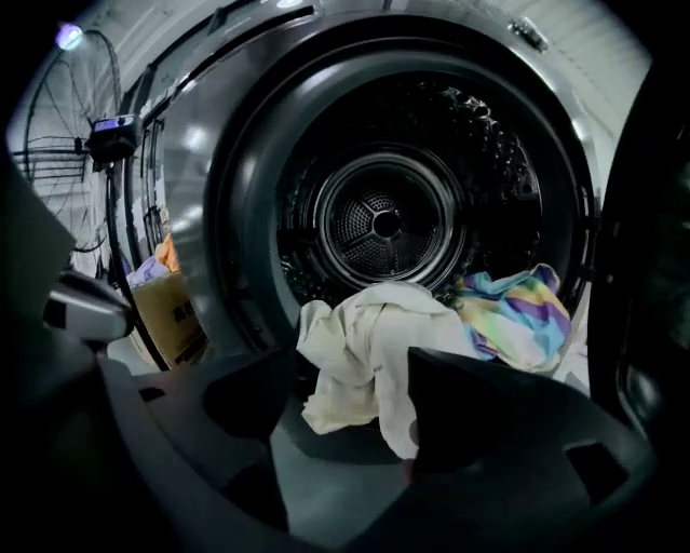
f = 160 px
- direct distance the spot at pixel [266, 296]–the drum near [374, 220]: 47.7cm.
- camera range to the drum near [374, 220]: 53.3cm.
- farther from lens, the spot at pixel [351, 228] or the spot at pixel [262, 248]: The spot at pixel [351, 228].
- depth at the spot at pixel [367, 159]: 44.6cm.
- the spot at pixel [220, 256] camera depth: 12.8cm.
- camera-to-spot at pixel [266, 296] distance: 13.9cm.
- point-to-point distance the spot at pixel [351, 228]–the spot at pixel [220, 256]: 45.9cm.
